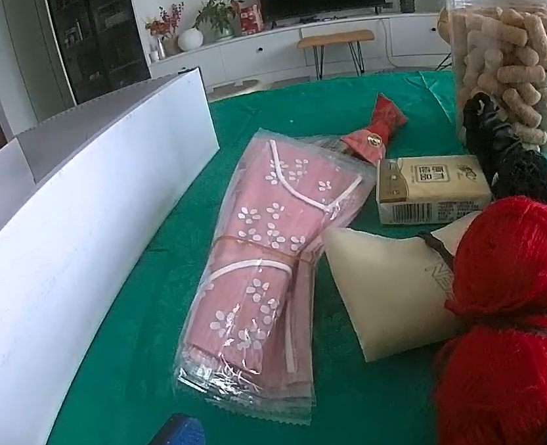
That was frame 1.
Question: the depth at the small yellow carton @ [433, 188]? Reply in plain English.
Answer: The distance between the camera and the small yellow carton @ [433, 188] comes out to 252 millimeters.

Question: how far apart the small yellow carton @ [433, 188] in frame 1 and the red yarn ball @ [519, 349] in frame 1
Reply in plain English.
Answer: The distance separating the small yellow carton @ [433, 188] in frame 1 and the red yarn ball @ [519, 349] in frame 1 is roughly 163 millimeters.

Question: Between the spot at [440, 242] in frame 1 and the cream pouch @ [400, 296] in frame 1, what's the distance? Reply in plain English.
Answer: Going straight from the spot at [440, 242] in frame 1 to the cream pouch @ [400, 296] in frame 1 covers 46 millimeters.

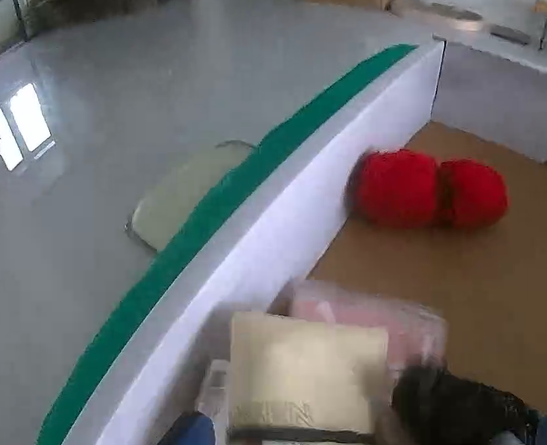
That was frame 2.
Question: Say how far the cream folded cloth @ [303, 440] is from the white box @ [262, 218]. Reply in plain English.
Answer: Straight-line distance, the cream folded cloth @ [303, 440] to the white box @ [262, 218]: 119 millimeters.

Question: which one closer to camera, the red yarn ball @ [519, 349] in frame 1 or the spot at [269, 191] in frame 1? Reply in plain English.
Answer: Looking at the red yarn ball @ [519, 349] in frame 1 and the spot at [269, 191] in frame 1, the camera sits closer to the red yarn ball @ [519, 349] in frame 1.

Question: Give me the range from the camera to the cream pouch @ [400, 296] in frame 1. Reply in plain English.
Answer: The camera depth at the cream pouch @ [400, 296] in frame 1 is 172 millimeters.

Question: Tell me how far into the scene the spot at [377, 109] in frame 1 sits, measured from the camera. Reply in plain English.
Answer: The z-distance from the camera to the spot at [377, 109] in frame 1 is 409 millimeters.

